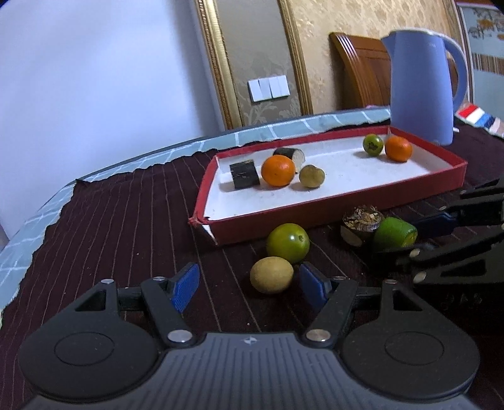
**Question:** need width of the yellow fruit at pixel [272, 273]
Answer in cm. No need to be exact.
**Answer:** 3 cm

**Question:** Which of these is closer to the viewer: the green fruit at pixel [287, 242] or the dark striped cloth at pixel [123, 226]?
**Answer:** The green fruit

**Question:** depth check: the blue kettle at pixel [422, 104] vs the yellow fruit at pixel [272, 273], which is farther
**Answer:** The blue kettle

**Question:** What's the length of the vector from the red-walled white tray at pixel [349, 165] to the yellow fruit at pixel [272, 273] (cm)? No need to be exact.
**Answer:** 23 cm

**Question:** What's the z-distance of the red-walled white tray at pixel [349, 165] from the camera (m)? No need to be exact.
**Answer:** 0.31 m

